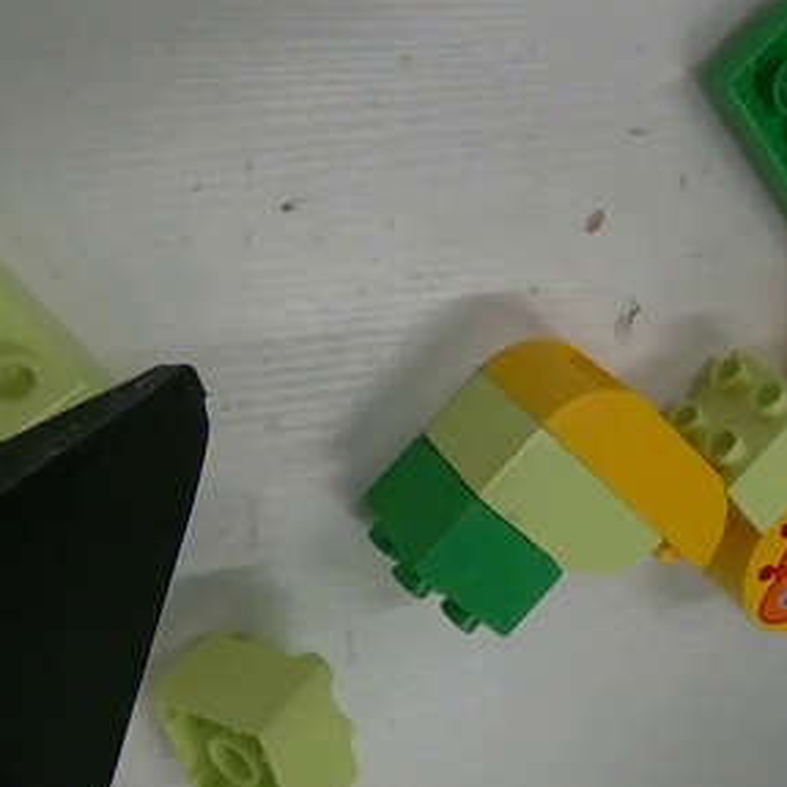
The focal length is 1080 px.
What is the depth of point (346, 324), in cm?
22.6
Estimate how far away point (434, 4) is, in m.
0.215
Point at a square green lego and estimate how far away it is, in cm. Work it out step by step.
Position in the image: (453, 547)
Edges: (378, 477), (523, 616)
Size in the image = √((523 - 378)² + (616 - 477)²) = 201 px
Actual size ≈ 4.3 cm
Depth = focal length · actual size / size in the image = 1080 · 4.3 / 201 = 23.1 cm
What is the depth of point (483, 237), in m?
0.235
